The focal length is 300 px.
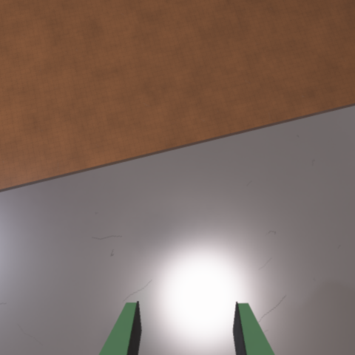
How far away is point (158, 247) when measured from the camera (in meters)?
0.137

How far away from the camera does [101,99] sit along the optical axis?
832 mm

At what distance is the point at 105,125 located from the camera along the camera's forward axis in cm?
81.7

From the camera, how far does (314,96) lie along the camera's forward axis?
0.828 metres

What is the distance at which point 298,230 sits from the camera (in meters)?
0.138

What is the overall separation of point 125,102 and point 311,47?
0.557m

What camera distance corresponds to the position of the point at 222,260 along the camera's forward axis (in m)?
0.136

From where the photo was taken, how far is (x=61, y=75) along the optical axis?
84.8cm

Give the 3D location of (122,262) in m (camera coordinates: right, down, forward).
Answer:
(-0.025, 0.038, 0.136)

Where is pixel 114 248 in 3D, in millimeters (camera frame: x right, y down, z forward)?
(-28, 32, 138)

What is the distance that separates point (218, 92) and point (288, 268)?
75.3 centimetres

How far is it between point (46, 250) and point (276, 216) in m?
0.106

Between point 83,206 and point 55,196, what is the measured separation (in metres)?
0.014

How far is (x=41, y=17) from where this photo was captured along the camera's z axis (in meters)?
0.886

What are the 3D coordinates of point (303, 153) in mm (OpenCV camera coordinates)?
(61, -12, 145)

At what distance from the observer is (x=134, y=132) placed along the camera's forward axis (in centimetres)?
81.2
